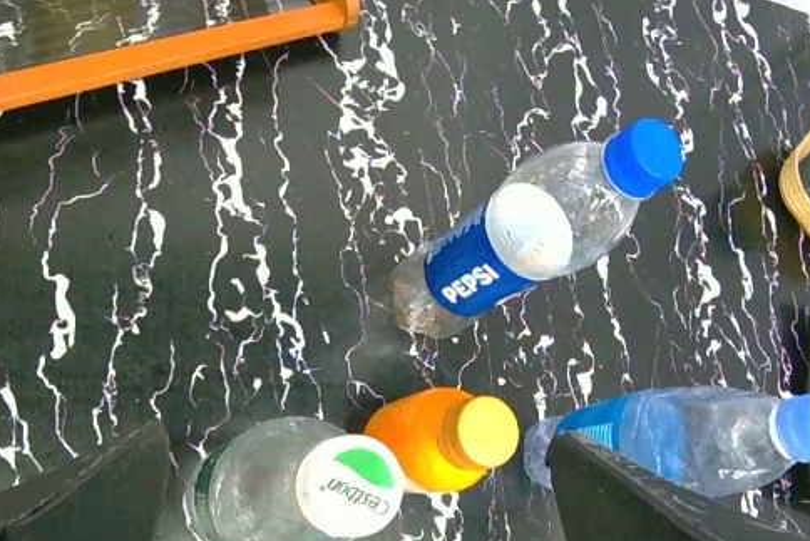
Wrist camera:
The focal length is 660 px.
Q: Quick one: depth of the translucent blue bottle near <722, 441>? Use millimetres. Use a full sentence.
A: The camera sees the translucent blue bottle near <722, 441> at a depth of 340 millimetres.
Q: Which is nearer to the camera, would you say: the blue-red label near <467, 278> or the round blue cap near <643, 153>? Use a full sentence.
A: Of the two, the blue-red label near <467, 278> and the round blue cap near <643, 153>, the one nearest the camera is the round blue cap.
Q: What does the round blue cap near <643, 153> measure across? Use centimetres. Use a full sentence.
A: From the image, the width of the round blue cap near <643, 153> is estimated at 3.4 centimetres.
